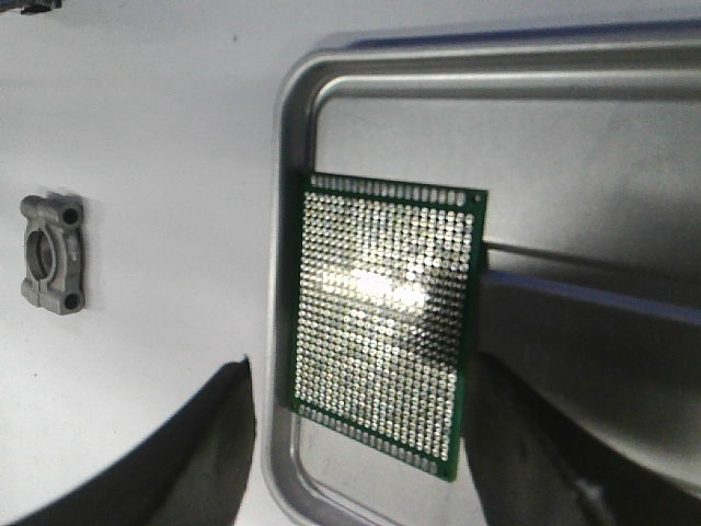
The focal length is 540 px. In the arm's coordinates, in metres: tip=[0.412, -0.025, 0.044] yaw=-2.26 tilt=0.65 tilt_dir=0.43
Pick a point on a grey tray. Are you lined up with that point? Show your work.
Grey tray: at (577, 128)
Spot straight below the gripper: (435, 357)
Gap right in the picture ≈ 0.035 m
Gap up in the picture ≈ 0.057 m
Picture right, in the arm's axes = (cos(yaw), sin(yaw)) = (cos(-2.26), sin(-2.26)) = (-0.636, -0.772)
Picture up, in the arm's axes = (-sin(yaw), cos(yaw)) = (0.772, -0.636)
Move = gap right × picture right + gap up × picture up = 0.035 × (-0.636, -0.772) + 0.057 × (0.772, -0.636) = (0.022, -0.063) m
Target = tip + move = (0.412, -0.025) + (0.022, -0.063) = (0.434, -0.088) m
Length of the move = √(0.022² + (-0.063)²) = 0.067 m
Lined up (within 0.02 m)? 0.067 ≥ 0.02, so no
